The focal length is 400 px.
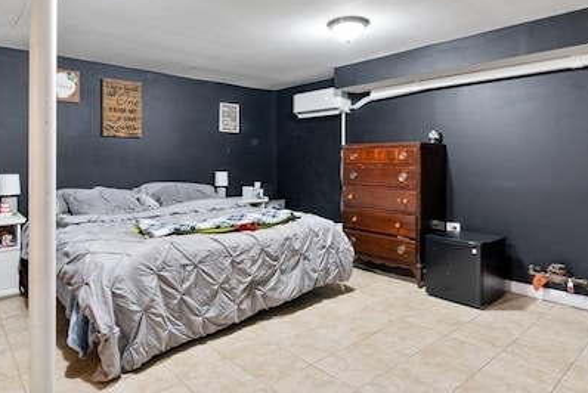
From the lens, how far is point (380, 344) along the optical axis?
2.78 meters

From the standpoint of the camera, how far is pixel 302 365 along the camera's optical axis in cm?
247

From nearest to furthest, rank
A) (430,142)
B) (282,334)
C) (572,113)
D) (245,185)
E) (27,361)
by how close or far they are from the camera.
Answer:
(27,361), (282,334), (572,113), (430,142), (245,185)

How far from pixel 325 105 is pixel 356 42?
1.36 m

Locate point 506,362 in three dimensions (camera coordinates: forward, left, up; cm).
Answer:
(261, -127, -99)

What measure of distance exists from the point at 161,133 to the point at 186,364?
10.7 ft

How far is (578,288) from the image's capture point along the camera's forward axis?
11.6 ft

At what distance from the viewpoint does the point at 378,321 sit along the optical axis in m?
3.17

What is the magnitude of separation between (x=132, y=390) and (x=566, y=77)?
4022mm

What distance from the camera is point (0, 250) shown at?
3.32 m

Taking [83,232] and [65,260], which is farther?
[83,232]

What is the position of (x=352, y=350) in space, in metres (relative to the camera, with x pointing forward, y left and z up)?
(2.68, -0.36, -0.98)

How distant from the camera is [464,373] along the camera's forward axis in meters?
2.47

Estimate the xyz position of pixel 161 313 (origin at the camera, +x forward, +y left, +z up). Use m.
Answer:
(2.43, 0.81, -0.70)

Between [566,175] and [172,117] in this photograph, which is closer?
[566,175]

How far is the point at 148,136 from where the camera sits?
4815mm

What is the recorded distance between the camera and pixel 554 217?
145 inches

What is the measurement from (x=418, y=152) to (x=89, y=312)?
312 cm

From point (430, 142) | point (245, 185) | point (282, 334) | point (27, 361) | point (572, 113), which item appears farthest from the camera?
point (245, 185)

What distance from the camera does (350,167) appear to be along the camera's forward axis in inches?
180

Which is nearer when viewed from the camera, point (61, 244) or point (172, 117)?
point (61, 244)

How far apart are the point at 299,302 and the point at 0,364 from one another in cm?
214

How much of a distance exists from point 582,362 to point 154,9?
3.71m
